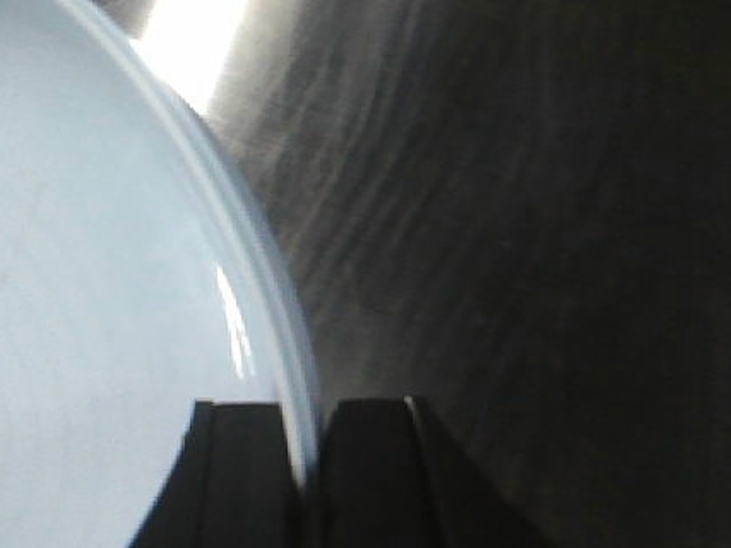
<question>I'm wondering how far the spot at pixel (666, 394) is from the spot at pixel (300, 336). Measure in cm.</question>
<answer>about 19.5 cm</answer>
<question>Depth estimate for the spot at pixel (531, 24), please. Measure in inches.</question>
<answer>about 13.1 in</answer>
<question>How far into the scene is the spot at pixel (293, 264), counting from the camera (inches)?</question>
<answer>about 12.1 in</answer>
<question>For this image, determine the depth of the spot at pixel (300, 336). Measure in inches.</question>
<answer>about 4.7 in</answer>
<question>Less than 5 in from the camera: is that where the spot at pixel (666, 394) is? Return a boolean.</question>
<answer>false</answer>
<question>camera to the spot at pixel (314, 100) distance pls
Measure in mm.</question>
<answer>about 331 mm</answer>
